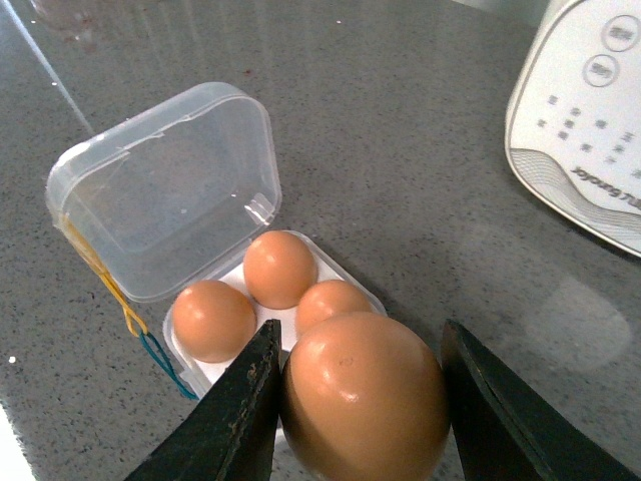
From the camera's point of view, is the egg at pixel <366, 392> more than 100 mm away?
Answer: no
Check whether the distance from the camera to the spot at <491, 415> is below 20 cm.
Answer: yes
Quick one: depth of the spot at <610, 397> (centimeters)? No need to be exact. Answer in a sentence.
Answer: The spot at <610, 397> sits 21 cm from the camera.
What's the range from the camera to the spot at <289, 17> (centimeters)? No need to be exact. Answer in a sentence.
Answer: From where the picture was taken, the spot at <289, 17> is about 53 cm away.
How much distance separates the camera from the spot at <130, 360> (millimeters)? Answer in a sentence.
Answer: The distance between the lens and the spot at <130, 360> is 242 mm.
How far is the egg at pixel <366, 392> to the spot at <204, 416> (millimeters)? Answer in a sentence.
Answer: The egg at pixel <366, 392> and the spot at <204, 416> are 32 mm apart.
